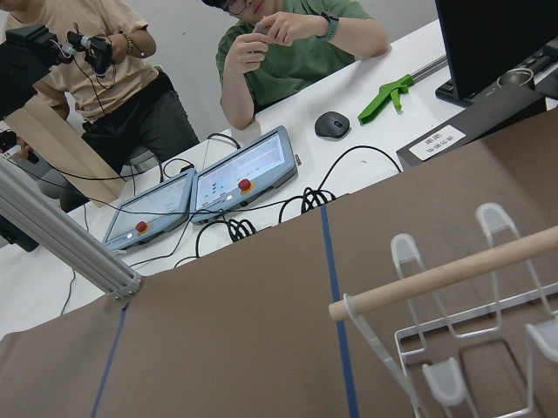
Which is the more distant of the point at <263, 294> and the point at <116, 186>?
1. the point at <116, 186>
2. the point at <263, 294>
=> 1. the point at <116, 186>
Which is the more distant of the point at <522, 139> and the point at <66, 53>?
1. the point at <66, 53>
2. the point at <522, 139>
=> 1. the point at <66, 53>
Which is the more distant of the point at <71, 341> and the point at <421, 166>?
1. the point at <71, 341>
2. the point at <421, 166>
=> 1. the point at <71, 341>
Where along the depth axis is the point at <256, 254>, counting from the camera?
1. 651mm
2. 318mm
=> 1. 651mm
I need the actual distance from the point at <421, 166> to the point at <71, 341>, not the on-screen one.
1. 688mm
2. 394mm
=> 1. 688mm
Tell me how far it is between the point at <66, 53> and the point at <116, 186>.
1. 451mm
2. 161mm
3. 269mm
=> 1. 451mm
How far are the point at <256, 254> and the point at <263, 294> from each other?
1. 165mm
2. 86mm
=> 2. 86mm
